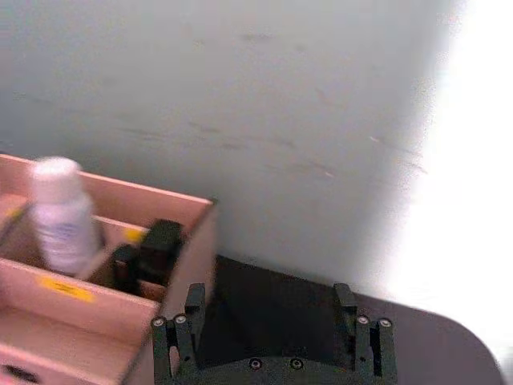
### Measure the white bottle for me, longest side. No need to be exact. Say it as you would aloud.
ten centimetres

